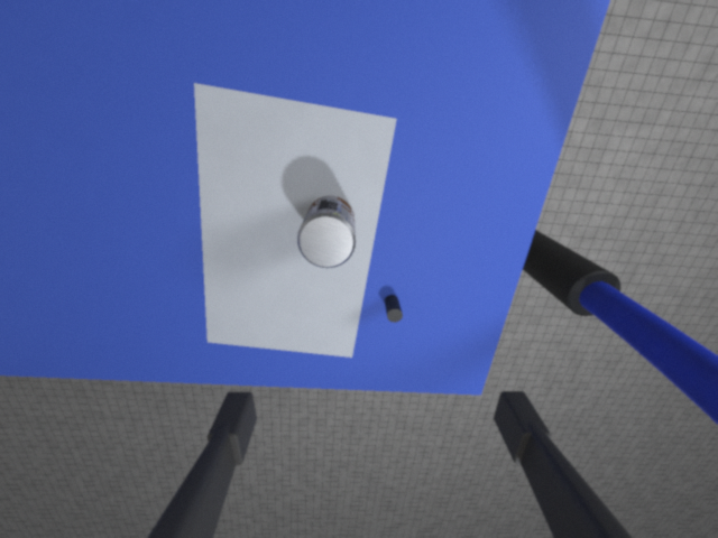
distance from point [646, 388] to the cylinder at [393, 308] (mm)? 1927
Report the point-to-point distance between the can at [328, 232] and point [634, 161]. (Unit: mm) 1359
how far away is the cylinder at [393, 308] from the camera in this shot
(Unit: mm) 513
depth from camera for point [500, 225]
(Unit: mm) 508
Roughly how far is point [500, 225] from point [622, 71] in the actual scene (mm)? 1022
